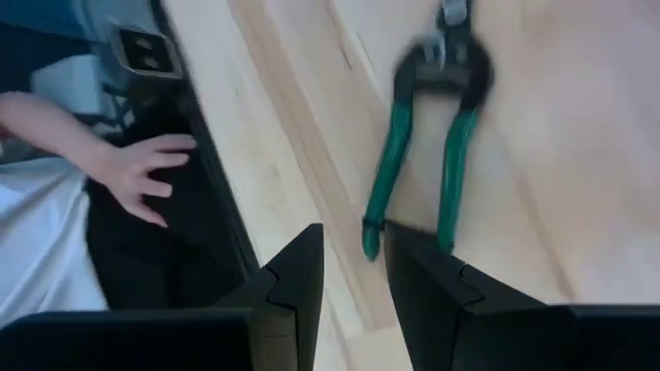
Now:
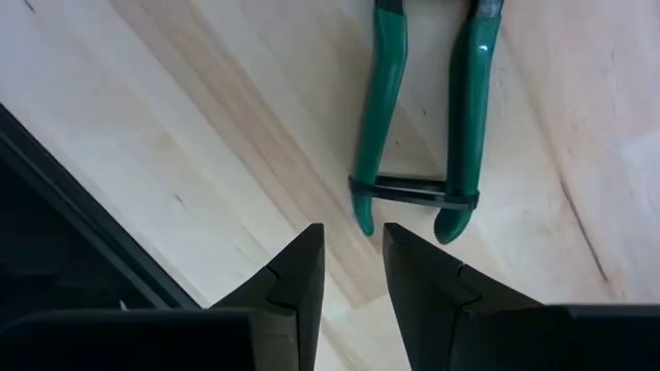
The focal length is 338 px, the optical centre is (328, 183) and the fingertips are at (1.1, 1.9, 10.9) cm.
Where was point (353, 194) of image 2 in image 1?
[364, 228]
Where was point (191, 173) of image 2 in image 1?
[281, 196]
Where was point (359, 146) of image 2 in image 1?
[374, 194]
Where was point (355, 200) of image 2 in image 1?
[363, 234]
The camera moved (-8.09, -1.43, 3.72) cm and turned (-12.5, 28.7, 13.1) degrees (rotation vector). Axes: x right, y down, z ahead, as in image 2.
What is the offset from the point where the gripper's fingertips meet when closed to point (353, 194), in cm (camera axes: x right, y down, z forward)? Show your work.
Match in image 1: (364, 228)
Lens distortion: small
Corrected for the turn = (364, 228) rotated by (12.5, -28.7, -13.1) degrees = (190, 164)
Parallax in x = 190 - 353 = -163 px
Pixels from centre = 190 - 328 = -138 px
Depth = (focal length * move right - pixels from centre * move ahead) / parallax = (338 * (-8.09) - (-138) * 3.72) / (-163) = (-2734.42 - (-513.36)) / (-163) = -2221.06 / (-163) = 13.6 cm
Right of the camera = (x - centre x) * depth / focal length = (353 - 328) * 13.6 / 338 = 1.0 cm
Down from the camera = (y - centre y) * depth / focal length = (194 - 183) * 13.6 / 338 = 0.4 cm
From the fingertips = (right, down, depth) - fingertips = (1.0, 0.4, 13.6) - (1.1, 1.9, 10.9) = (-0.1, -1.5, 2.7) cm
Between the fingers? no
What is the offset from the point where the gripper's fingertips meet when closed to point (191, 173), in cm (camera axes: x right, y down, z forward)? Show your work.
Match in image 1: (281, 196)
Lens distortion: small
Corrected for the turn = (281, 196) rotated by (12.5, -28.7, -13.1) degrees = (72, 151)
Parallax in x = 72 - 191 = -119 px
Pixels from centre = 72 - 328 = -256 px
Depth = (focal length * move right - pixels from centre * move ahead) / parallax = (338 * (-8.09) - (-256) * 3.72) / (-119) = (-2734.42 - (-952.32)) / (-119) = -1782.1 / (-119) = 15.0 cm
Right of the camera = (x - centre x) * depth / focal length = (191 - 328) * 15.0 / 338 = -6.1 cm
Down from the camera = (y - centre y) * depth / focal length = (173 - 183) * 15.0 / 338 = -0.4 cm
From the fingertips = (right, down, depth) - fingertips = (-6.1, -0.4, 15.0) - (1.1, 1.9, 10.9) = (-7.2, -2.3, 4.1) cm
Between the fingers? no
